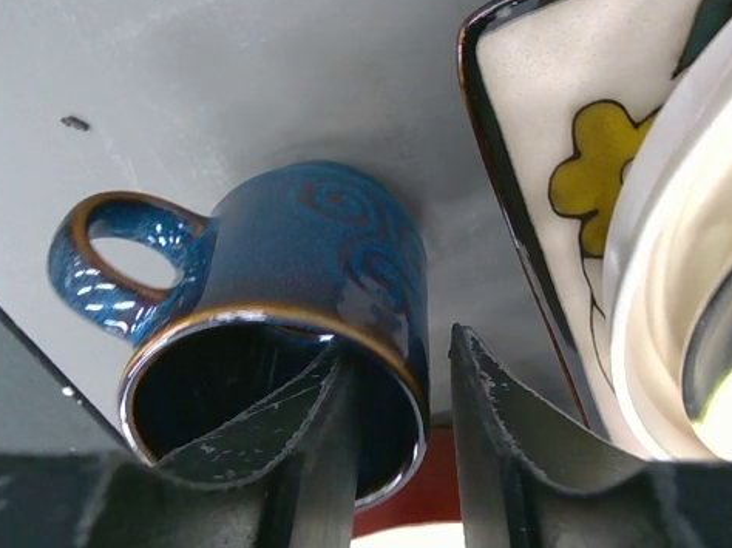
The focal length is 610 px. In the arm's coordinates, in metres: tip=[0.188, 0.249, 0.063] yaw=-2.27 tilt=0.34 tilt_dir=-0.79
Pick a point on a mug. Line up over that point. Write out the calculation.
Mug: at (308, 258)
Going straight down, the gripper lands at: (407, 338)
Error right in the picture ≈ -0.021 m
Error up in the picture ≈ 0.028 m
Picture right, in the arm's axes = (cos(yaw), sin(yaw)) = (cos(-2.27), sin(-2.27)) = (-0.644, -0.765)
Picture up, in the arm's axes = (-sin(yaw), cos(yaw)) = (0.765, -0.644)
Move = error right × picture right + error up × picture up = -0.021 × (-0.644, -0.765) + 0.028 × (0.765, -0.644) = (0.035, -0.002) m
Target = tip + move = (0.188, 0.249) + (0.035, -0.002) = (0.223, 0.247) m
Distance to move = √(0.035² + (-0.002)²) = 0.035 m
Already lined up (within 0.02 m)? 0.035 ≥ 0.02, so no
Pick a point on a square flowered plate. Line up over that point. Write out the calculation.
Square flowered plate: at (572, 62)
Going straight down, the gripper lands at: (407, 338)
Error right in the picture ≈ 0.041 m
Error up in the picture ≈ 0.059 m
Picture right, in the arm's axes = (cos(yaw), sin(yaw)) = (cos(-2.27), sin(-2.27)) = (-0.644, -0.765)
Picture up, in the arm's axes = (-sin(yaw), cos(yaw)) = (0.765, -0.644)
Move = error right × picture right + error up × picture up = 0.041 × (-0.644, -0.765) + 0.059 × (0.765, -0.644) = (0.019, -0.069) m
Target = tip + move = (0.188, 0.249) + (0.019, -0.069) = (0.207, 0.180) m
Distance to move = √(0.019² + (-0.069)²) = 0.072 m
Already lined up (within 0.02 m)? 0.072 ≥ 0.02, so no
